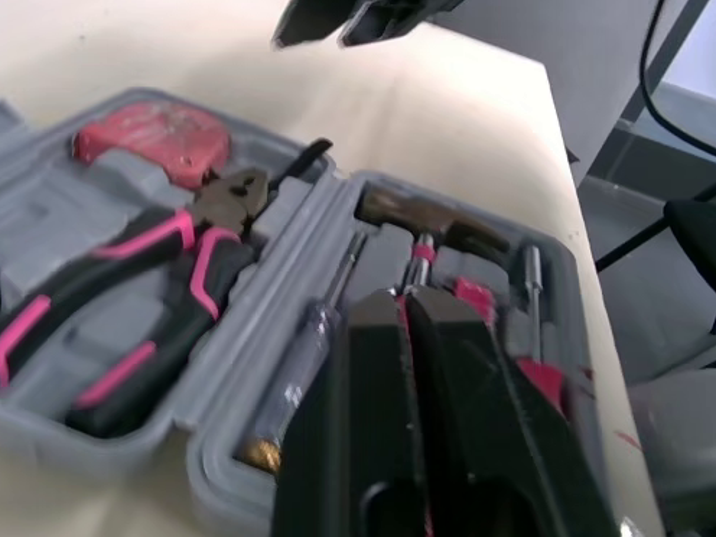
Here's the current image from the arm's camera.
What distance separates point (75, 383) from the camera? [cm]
15.5 cm.
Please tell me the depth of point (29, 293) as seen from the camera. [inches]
6.6 in.
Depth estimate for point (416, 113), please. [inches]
16.3 in.
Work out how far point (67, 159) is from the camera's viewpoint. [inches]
9.4 in.
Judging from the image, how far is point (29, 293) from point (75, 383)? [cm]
3.4 cm.
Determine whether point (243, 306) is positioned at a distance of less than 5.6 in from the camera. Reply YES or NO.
NO.
